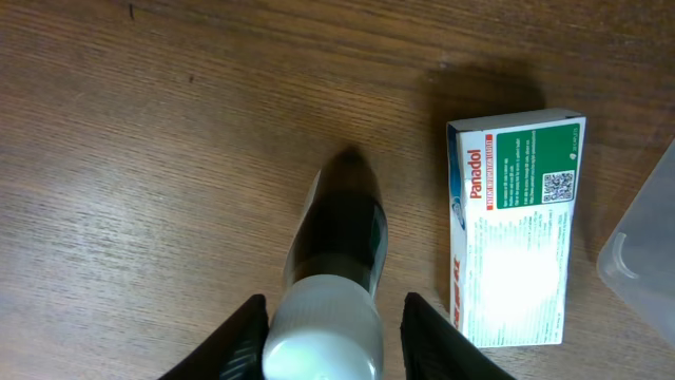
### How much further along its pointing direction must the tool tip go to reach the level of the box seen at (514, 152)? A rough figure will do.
0.07 m

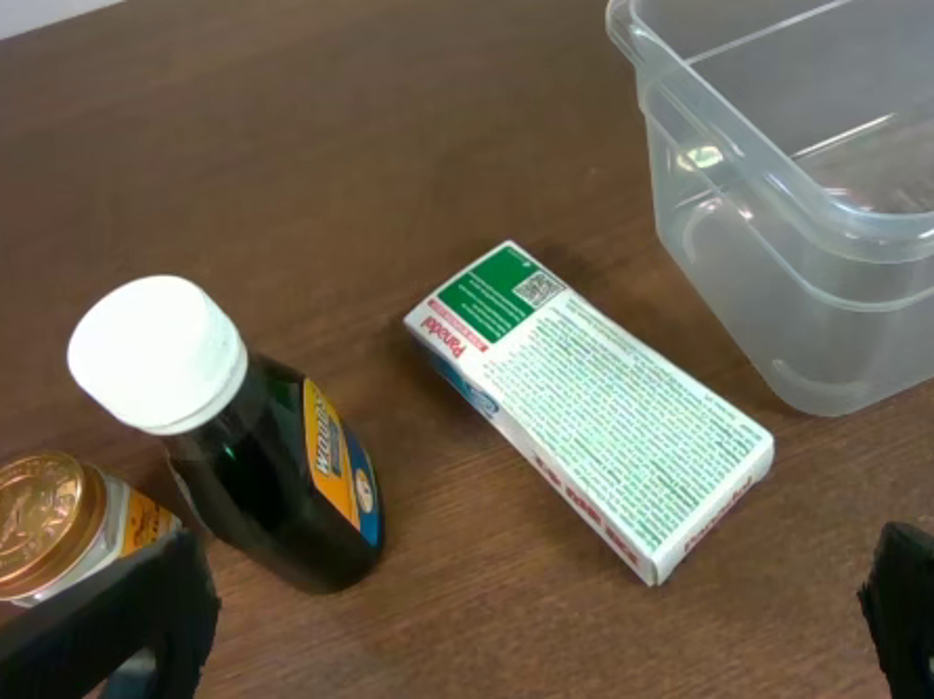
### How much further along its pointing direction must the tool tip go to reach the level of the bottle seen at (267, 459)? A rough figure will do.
0.06 m

